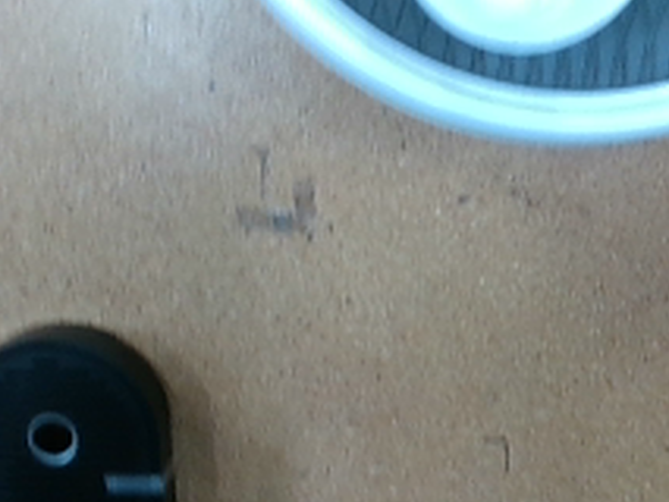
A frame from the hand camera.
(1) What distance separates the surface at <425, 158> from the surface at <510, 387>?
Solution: ~6 in
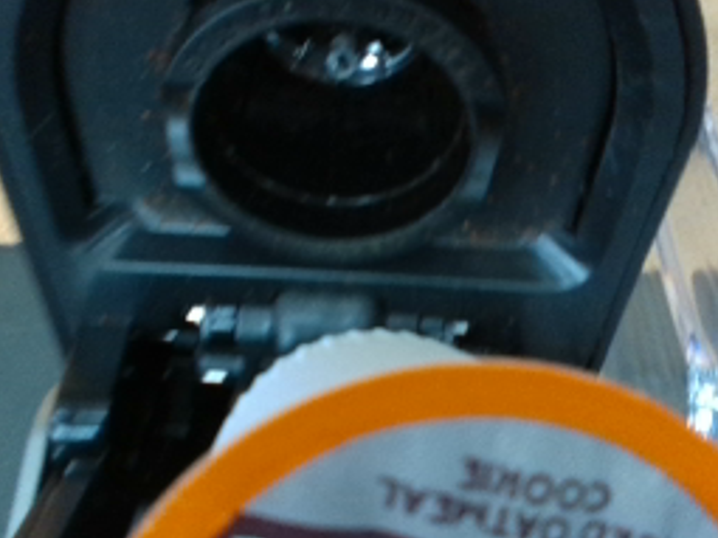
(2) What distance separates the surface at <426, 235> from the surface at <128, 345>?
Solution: ~3 in
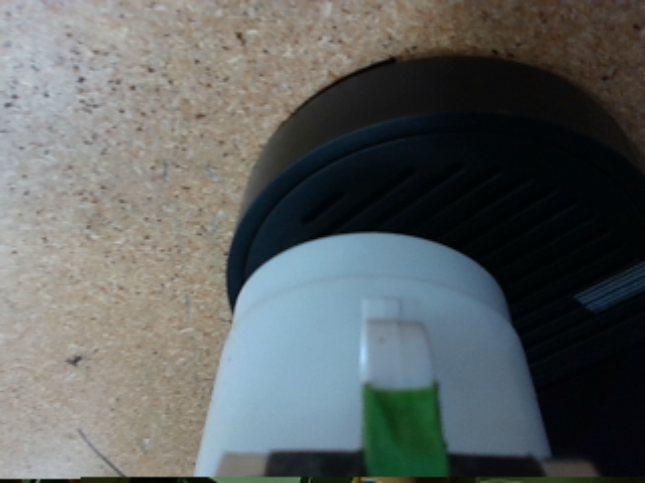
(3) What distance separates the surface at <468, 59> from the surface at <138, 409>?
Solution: ~8 in
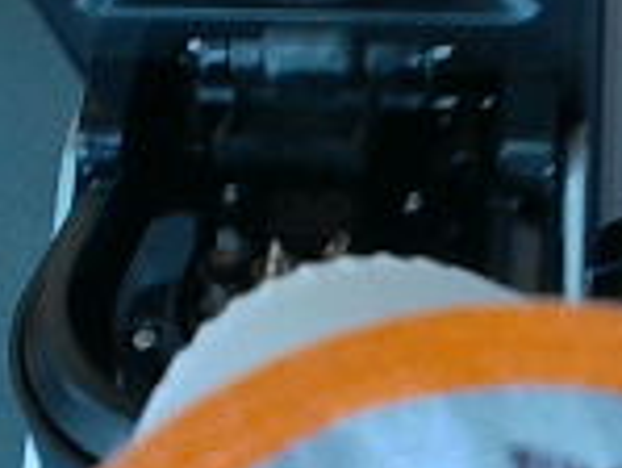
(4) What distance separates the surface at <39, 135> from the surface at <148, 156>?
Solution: ~13 in
